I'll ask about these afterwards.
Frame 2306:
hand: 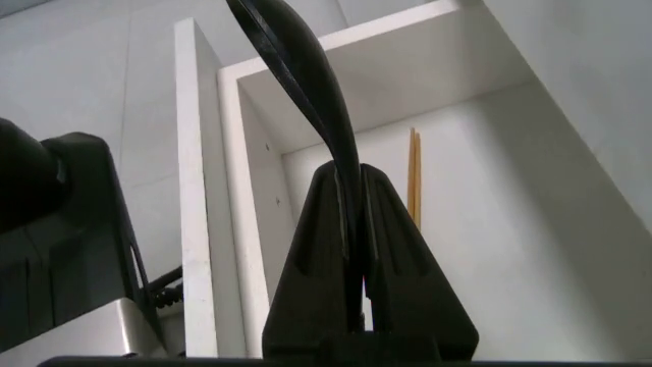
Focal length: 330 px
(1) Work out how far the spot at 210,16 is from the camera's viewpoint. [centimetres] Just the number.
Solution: 114.2
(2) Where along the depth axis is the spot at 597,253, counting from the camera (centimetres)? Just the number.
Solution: 28.8
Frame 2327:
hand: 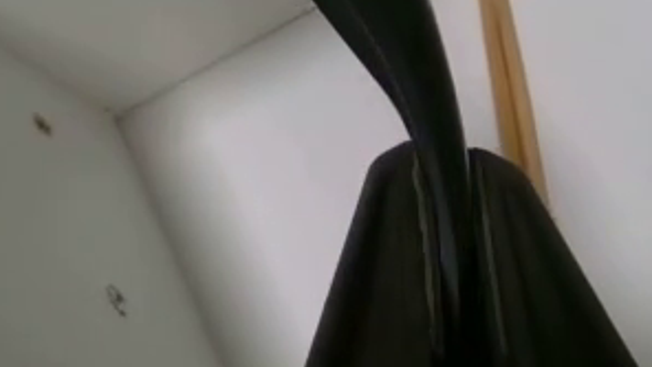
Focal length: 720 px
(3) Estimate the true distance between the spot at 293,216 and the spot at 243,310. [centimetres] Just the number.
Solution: 4.0
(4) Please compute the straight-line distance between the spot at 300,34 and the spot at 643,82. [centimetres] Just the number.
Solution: 13.2
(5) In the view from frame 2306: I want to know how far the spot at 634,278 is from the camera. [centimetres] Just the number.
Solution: 27.4
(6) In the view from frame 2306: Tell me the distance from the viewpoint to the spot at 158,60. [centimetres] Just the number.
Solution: 112.0
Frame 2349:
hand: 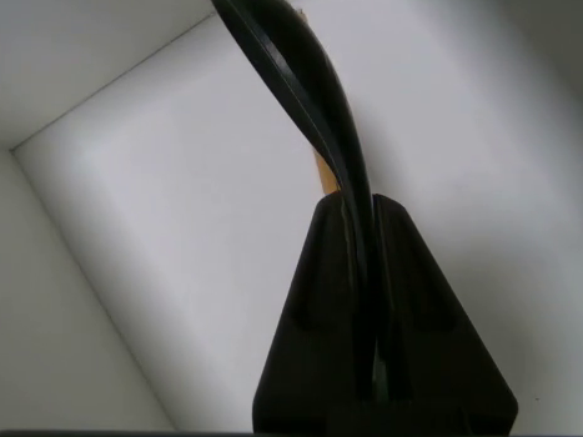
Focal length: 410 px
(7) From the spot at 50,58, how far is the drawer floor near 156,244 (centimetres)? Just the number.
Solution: 9.3
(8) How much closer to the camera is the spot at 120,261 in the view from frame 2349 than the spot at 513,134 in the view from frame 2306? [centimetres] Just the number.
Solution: 14.1
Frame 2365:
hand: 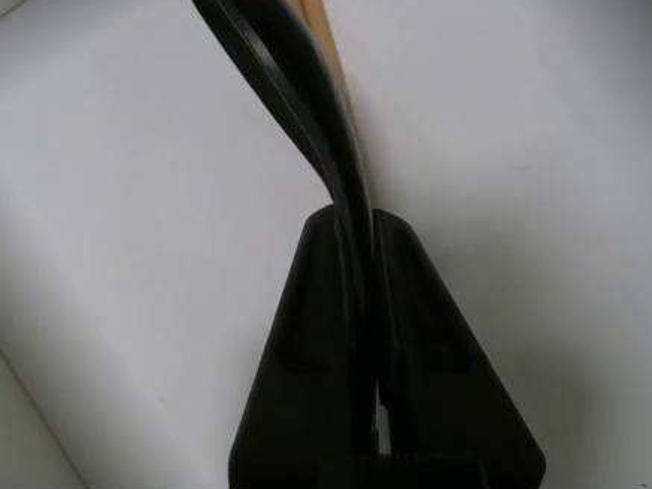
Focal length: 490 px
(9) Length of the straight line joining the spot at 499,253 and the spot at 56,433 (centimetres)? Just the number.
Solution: 15.3
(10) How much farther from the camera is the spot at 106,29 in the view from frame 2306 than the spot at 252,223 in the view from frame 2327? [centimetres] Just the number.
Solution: 98.8
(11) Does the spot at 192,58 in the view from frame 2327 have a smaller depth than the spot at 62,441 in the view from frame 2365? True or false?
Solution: False
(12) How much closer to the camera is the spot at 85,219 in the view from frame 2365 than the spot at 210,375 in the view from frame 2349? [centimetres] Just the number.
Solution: 3.6
